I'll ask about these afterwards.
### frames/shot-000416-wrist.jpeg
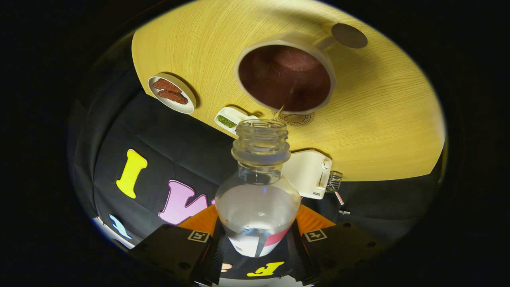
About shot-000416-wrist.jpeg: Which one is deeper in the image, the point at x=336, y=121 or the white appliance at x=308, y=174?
white appliance at x=308, y=174
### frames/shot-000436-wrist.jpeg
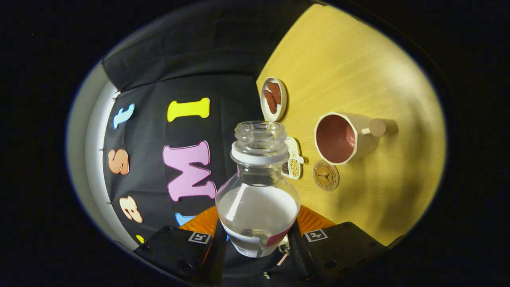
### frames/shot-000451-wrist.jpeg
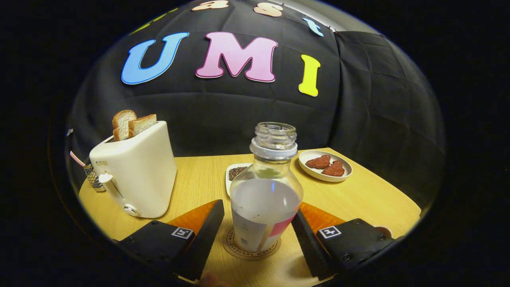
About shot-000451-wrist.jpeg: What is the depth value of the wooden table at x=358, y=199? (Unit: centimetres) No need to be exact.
25
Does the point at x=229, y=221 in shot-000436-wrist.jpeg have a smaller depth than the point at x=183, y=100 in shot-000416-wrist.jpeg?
yes
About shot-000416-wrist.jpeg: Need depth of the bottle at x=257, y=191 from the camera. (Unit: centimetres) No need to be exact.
8
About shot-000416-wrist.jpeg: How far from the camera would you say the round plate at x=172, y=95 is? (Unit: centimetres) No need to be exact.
30
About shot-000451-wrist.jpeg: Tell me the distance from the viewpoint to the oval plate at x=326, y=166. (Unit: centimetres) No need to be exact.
39
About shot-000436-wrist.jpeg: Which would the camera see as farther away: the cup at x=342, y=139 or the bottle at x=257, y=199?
cup
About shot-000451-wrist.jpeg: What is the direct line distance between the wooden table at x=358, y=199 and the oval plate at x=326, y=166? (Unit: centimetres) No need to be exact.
17
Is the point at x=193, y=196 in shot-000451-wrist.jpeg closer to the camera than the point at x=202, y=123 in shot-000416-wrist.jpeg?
yes
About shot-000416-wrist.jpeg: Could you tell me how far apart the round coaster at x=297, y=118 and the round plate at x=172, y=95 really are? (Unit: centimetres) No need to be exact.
36
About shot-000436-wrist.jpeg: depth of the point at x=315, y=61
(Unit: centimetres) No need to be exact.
24
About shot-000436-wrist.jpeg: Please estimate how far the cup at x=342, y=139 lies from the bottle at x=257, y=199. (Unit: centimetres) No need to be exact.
20
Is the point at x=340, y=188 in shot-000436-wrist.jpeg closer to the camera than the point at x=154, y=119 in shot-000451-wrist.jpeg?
no
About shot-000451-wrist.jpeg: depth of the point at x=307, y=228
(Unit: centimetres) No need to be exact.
8
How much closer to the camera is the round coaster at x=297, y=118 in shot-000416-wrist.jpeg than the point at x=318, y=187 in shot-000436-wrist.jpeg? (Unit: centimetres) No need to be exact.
6
